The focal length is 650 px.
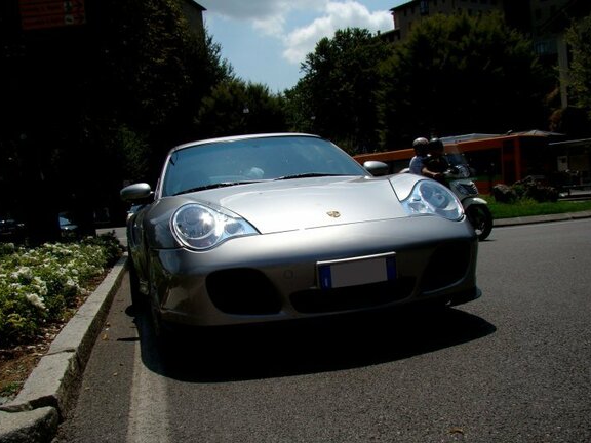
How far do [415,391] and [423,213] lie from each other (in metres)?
1.15

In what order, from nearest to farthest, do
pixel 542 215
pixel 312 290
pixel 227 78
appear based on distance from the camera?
pixel 312 290 < pixel 542 215 < pixel 227 78

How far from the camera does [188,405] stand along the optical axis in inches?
113

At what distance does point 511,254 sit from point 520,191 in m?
12.5

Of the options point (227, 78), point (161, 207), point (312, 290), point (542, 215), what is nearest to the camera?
point (312, 290)

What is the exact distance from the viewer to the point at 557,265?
20.0ft

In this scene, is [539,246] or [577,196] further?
[577,196]

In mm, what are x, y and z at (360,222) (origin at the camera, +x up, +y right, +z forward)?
(-3, 337, 3389)

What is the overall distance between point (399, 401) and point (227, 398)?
774 mm

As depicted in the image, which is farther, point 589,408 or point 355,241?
point 355,241

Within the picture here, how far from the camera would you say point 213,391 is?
3.02 meters

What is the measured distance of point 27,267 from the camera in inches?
229

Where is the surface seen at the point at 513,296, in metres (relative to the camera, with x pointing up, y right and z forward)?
(-0.54, 1.55, 4.66)

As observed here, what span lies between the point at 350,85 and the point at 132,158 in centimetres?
2298

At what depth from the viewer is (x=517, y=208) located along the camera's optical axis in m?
15.6

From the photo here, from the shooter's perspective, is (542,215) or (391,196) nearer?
(391,196)

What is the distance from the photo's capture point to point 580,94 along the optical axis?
29.1 m

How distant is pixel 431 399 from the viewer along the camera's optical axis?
103 inches

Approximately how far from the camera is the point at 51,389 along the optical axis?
2.81 m

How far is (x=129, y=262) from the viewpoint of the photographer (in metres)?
5.70

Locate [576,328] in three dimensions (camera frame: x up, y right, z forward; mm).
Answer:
(-579, 1515, 3537)

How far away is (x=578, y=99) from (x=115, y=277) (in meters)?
27.9

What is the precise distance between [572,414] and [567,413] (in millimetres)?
16
